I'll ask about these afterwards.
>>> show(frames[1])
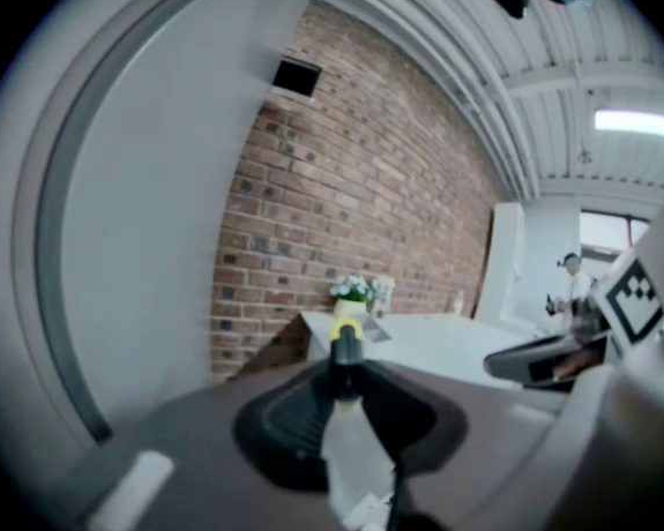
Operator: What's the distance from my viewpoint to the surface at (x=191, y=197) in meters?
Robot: 0.188 m.
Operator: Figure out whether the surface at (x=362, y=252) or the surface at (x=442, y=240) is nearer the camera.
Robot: The surface at (x=362, y=252) sits closer.
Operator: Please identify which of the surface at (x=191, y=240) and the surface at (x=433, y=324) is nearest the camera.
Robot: That's the surface at (x=191, y=240).
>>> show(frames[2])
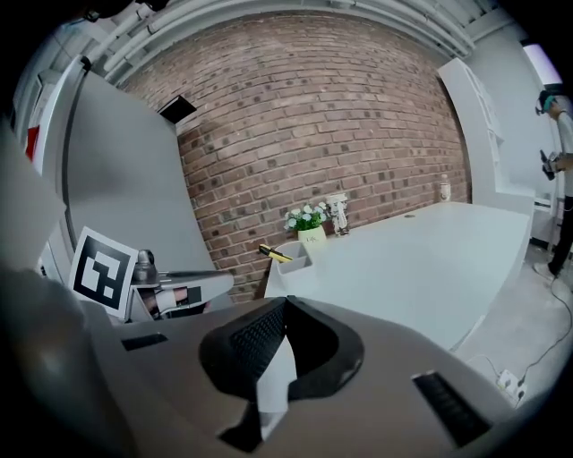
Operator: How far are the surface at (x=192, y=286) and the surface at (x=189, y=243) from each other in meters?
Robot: It comes to 0.450 m.
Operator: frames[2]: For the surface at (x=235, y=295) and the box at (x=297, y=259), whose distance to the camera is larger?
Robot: The surface at (x=235, y=295), it's more distant.
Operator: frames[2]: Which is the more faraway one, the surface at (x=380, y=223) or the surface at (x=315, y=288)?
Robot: That's the surface at (x=380, y=223).
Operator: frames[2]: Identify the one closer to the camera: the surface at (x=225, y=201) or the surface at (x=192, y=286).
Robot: That would be the surface at (x=192, y=286).
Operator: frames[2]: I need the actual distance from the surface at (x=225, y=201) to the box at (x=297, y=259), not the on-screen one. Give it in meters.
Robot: approx 0.463 m
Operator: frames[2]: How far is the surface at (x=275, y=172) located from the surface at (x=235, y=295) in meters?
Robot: Around 0.715 m, point to point.
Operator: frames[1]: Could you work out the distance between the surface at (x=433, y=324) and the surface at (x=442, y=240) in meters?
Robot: Looks like 0.561 m.
